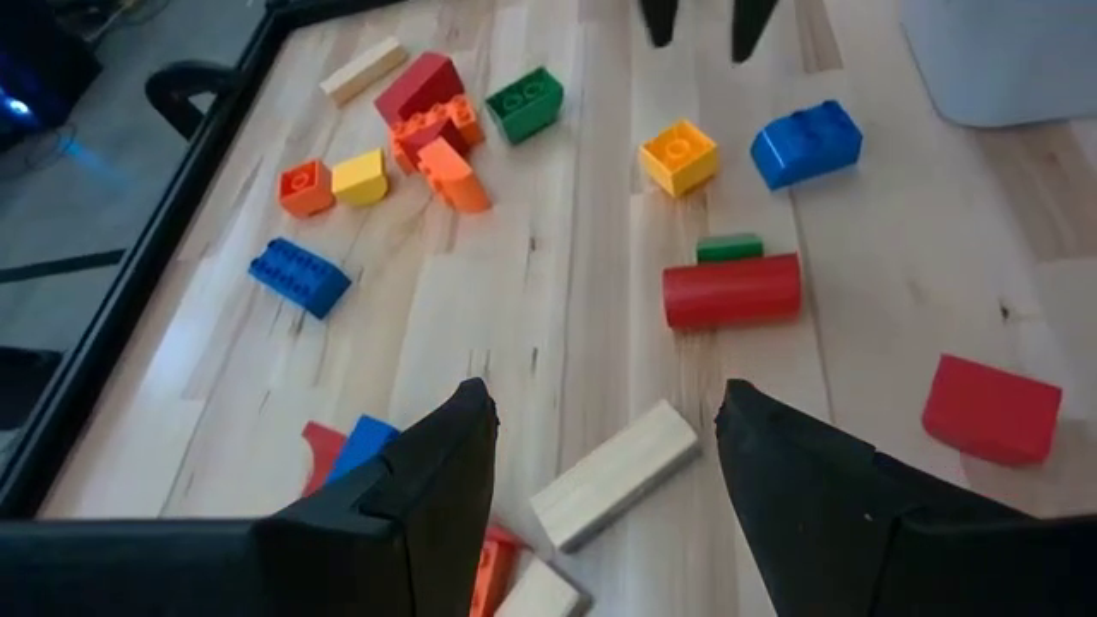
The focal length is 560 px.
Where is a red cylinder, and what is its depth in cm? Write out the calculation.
Position in the image: (729, 292)
Opposite edges: (663, 300), (799, 284)
Apparent size = sqrt((799 - 663)^2 + (300 - 284)^2) = 137 px
Actual size: about 6.0 cm
Depth = focal length * actual size / apparent size = 560 * 6.0 / 137 = 24.5 cm
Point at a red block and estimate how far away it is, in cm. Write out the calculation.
Position in the image: (991, 408)
Opposite edges: (979, 457), (1004, 370)
Apparent size = sqrt((1004 - 979)^2 + (457 - 370)^2) = 91 px
Actual size: about 3.4 cm
Depth = focal length * actual size / apparent size = 560 * 3.4 / 91 = 20.9 cm
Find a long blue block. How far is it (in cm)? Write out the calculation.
Position in the image: (806, 146)
Opposite edges: (795, 112), (817, 175)
Apparent size = sqrt((817 - 795)^2 + (175 - 112)^2) = 67 px
Actual size: about 3.7 cm
Depth = focal length * actual size / apparent size = 560 * 3.7 / 67 = 30.9 cm
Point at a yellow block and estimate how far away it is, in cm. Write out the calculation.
Position in the image: (679, 156)
Opposite edges: (651, 177), (708, 139)
Apparent size = sqrt((708 - 651)^2 + (177 - 139)^2) = 69 px
Actual size: about 3.8 cm
Depth = focal length * actual size / apparent size = 560 * 3.8 / 69 = 30.8 cm
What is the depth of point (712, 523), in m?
0.23
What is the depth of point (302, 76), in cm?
52.5
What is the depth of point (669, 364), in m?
0.27
